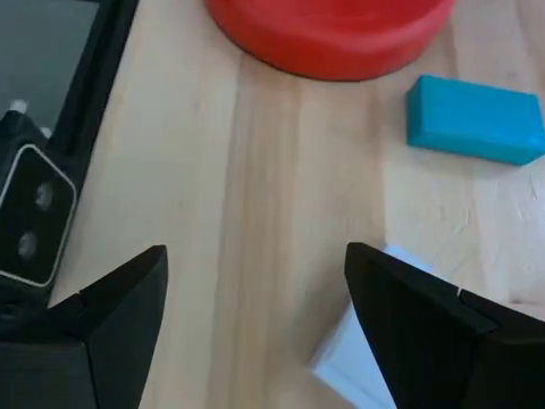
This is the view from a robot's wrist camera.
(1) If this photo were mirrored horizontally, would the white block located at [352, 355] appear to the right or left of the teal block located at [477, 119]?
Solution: Right
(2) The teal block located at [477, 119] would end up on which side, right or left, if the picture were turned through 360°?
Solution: Right
